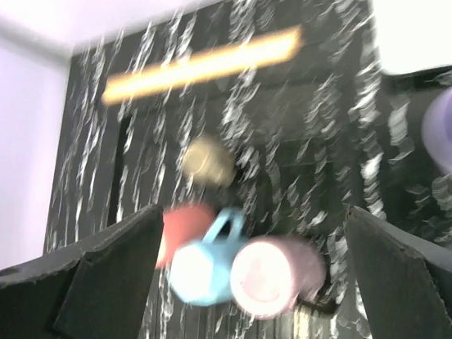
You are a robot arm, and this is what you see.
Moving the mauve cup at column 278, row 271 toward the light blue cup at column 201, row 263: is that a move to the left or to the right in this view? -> left
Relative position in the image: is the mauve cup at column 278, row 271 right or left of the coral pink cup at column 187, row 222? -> right
